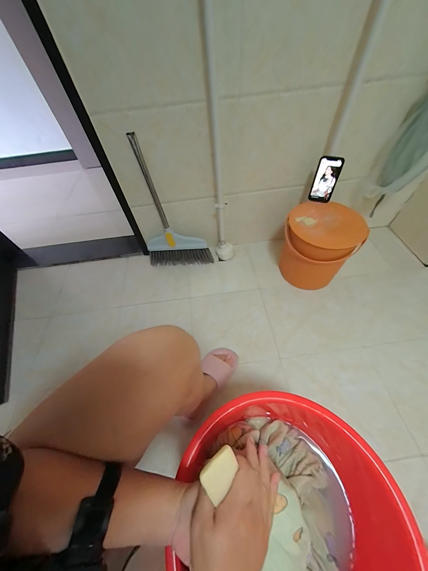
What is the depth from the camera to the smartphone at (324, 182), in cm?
76.9
